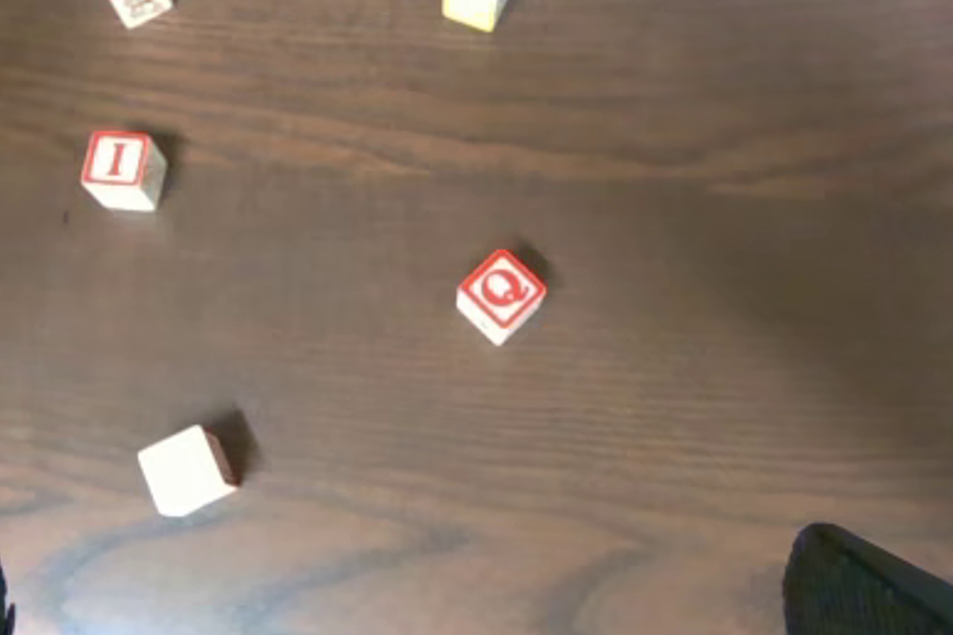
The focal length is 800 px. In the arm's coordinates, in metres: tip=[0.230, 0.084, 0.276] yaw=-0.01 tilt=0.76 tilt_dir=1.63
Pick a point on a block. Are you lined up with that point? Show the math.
Block: pixel (502, 290)
Going straight down, the gripper lands at: (425, 573)
Error right in the picture ≈ 0.038 m
Error up in the picture ≈ 0.125 m
Picture right, in the arm's axes = (cos(yaw), sin(yaw)) = (cos(-0.01), sin(-0.01)) = (1.000, -0.010)
Picture up, in the arm's axes = (-sin(yaw), cos(yaw)) = (0.010, 1.000)
Move = error right × picture right + error up × picture up = 0.038 × (1.000, -0.010) + 0.125 × (0.010, 1.000) = (0.039, 0.125) m
Target = tip + move = (0.230, 0.084) + (0.039, 0.125) = (0.269, 0.209) m
Length of the move = √(0.039² + 0.125²) = 0.131 m
Lined up (within 0.02 m)? 0.131 ≥ 0.02, so no
